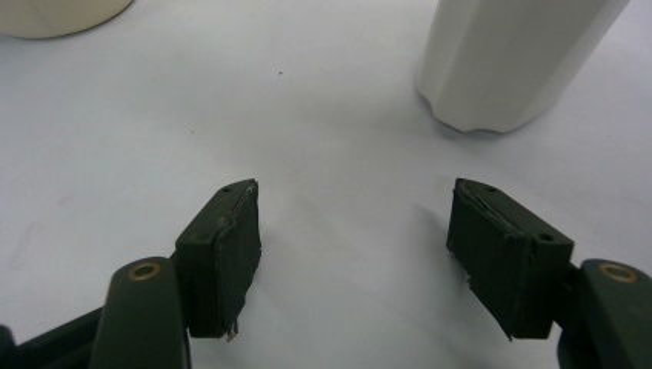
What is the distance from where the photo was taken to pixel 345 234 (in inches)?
4.37

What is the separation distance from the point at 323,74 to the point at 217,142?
5.5 centimetres

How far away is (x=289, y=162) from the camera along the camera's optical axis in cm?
12.5

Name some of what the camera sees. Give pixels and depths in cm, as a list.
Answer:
- white bottle (512, 63): 10.4 cm

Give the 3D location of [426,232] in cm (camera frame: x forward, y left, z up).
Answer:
(11.1, -3.4, -1.6)

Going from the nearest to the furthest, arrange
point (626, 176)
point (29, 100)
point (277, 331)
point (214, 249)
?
point (214, 249) < point (277, 331) < point (626, 176) < point (29, 100)

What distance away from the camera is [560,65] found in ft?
0.337

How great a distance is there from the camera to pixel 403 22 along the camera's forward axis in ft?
0.540

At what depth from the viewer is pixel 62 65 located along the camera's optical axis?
0.154 metres

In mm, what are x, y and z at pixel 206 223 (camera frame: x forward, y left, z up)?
(70, 25, -8)

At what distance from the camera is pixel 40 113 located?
0.458 feet

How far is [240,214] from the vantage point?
0.077 metres

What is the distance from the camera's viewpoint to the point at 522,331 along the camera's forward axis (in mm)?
66

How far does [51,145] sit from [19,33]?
0.073 m

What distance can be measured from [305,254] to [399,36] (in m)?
0.115

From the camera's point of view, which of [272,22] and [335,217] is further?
[272,22]

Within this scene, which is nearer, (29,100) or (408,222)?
(408,222)

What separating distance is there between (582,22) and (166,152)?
13.9 centimetres
